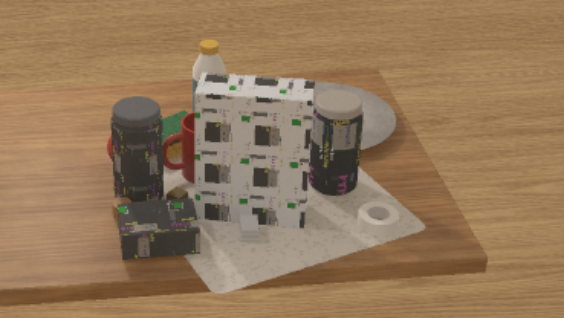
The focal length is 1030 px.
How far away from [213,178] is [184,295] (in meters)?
0.908

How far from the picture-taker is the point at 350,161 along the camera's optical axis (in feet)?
4.912

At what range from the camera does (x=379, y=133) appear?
1660 millimetres

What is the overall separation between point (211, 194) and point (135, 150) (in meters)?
0.124

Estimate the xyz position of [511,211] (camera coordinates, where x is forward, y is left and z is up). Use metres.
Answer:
(2.617, -0.557, -0.128)

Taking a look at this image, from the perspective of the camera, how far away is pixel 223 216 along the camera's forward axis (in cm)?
145.7

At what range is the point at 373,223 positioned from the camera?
1443 mm

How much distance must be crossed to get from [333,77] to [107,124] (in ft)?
1.390

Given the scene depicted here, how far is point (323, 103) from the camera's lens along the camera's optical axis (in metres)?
1.468

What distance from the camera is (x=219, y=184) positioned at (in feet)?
4.685

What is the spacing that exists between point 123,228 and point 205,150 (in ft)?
0.508

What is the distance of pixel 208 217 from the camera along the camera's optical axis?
1461mm

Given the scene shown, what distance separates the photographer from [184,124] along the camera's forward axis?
1527 millimetres

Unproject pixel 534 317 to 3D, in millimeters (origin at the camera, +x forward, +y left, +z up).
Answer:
(2290, -532, -336)
